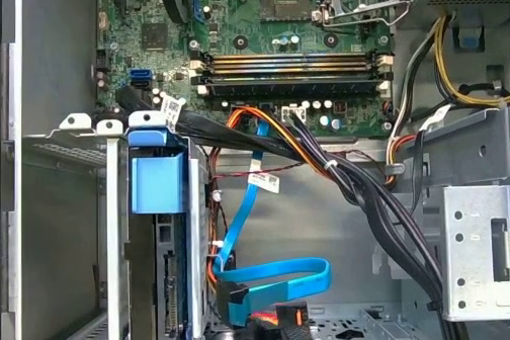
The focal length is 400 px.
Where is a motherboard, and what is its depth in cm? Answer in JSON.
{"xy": [211, 24], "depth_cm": 33.1}
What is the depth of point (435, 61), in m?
0.309
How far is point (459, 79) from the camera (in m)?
0.339
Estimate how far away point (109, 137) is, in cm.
19.0
